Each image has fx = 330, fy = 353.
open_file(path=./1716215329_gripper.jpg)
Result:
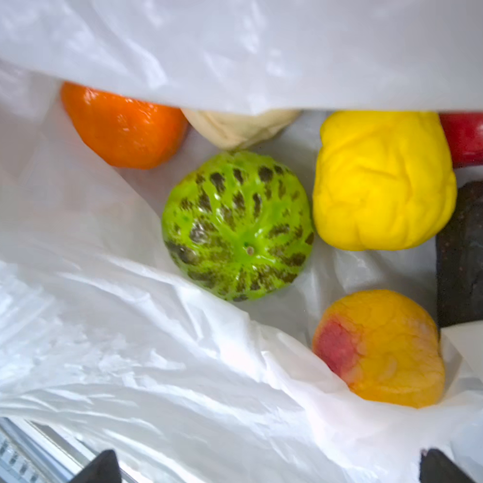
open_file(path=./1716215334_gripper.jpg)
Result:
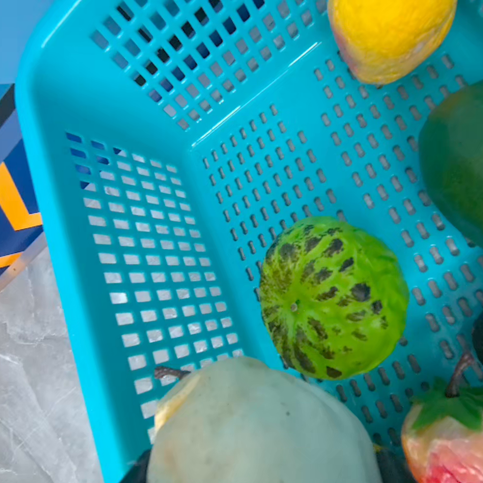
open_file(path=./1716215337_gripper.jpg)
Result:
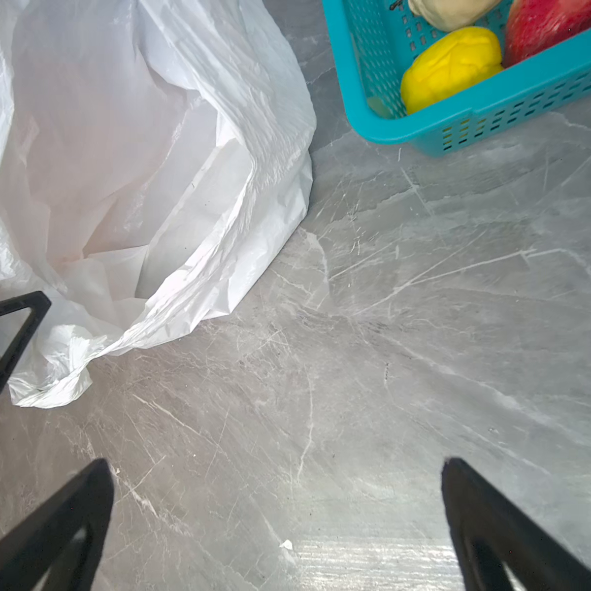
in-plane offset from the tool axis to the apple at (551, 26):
Right: 17 centimeters, up: 13 centimeters
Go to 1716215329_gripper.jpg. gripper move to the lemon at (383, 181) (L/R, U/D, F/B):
Right: 5 centimeters, up: 6 centimeters, forward: 8 centimeters
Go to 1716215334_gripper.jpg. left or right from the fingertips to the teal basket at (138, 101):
Left
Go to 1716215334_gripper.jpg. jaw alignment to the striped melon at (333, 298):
Right: 3 centimeters, up: 2 centimeters
